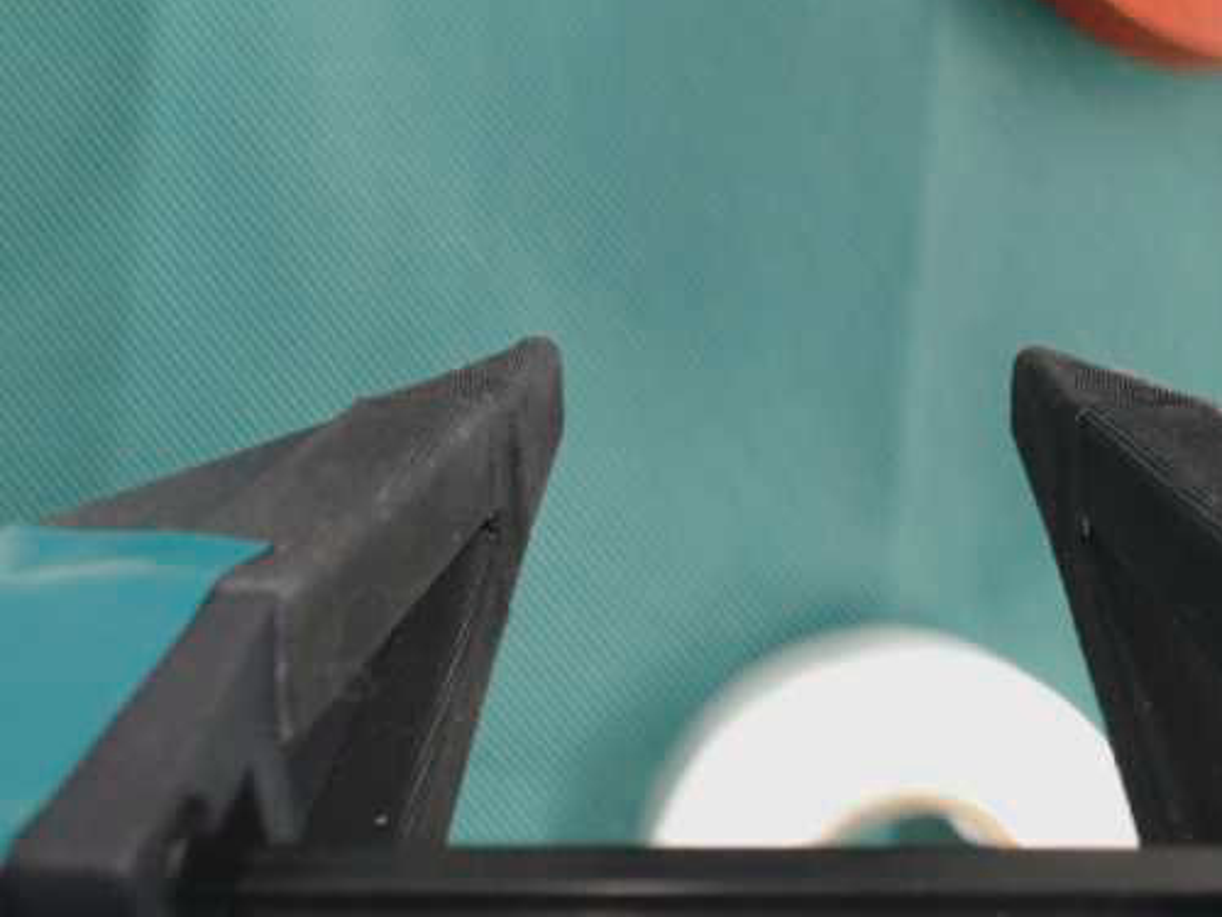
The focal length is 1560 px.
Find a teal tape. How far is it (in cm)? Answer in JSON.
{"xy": [94, 600], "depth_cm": 9.1}
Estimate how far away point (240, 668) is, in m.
0.089
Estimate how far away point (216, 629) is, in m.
0.090
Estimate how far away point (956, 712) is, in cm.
22.3
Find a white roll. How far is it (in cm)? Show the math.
Pixel: (856, 732)
Endpoints: (892, 819), (893, 628)
Span in the image = √((893 − 892)² + (819 − 628)²) = 191 px
Actual span ≈ 2.8 cm
Depth = focal length × actual span / span in the image = 1560 × 2.8 / 191 = 22.9 cm
